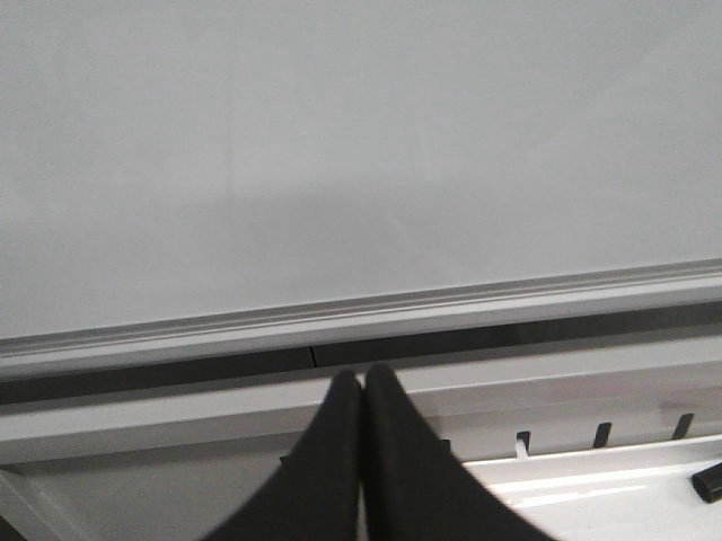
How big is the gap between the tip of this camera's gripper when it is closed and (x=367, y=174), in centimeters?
10.4

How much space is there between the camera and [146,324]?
226 millimetres

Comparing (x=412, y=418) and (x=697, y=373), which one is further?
(x=697, y=373)

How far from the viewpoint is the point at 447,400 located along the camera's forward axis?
25.6 centimetres

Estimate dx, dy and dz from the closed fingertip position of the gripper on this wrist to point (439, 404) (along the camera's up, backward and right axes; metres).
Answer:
(-0.036, -0.140, 0.034)

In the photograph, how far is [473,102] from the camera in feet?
0.64

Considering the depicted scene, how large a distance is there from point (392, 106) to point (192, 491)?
0.24 metres

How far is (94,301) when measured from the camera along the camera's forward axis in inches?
8.62

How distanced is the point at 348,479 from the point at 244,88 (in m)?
0.14

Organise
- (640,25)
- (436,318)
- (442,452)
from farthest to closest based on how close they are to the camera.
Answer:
(436,318) → (640,25) → (442,452)

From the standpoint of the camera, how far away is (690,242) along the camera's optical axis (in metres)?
0.24

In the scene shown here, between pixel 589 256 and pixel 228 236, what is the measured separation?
15.3 cm

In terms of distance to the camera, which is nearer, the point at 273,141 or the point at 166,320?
the point at 273,141

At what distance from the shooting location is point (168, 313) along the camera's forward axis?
0.755ft

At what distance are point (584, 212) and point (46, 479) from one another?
296 millimetres

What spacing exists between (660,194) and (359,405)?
18.8 cm

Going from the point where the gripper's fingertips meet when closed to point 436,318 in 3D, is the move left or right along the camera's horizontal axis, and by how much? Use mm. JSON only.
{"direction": "right", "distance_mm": 27}

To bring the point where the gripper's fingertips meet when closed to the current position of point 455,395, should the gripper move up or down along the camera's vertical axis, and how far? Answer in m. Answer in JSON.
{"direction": "down", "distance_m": 0.031}

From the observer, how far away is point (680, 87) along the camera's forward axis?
20.2cm

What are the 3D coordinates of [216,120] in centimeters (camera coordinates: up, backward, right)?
(4.5, -18.0, -4.9)

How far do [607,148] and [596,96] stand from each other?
2.4 cm

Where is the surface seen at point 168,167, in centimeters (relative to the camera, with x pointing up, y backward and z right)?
(3.1, -18.8, -6.7)

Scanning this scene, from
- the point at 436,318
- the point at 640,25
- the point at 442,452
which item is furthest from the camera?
the point at 436,318

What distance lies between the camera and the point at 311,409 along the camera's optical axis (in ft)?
0.87

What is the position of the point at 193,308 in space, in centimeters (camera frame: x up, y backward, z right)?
(-2.0, -22.8, -7.1)

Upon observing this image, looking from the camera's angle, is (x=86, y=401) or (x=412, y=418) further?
(x=86, y=401)

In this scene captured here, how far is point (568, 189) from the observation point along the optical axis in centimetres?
22.4
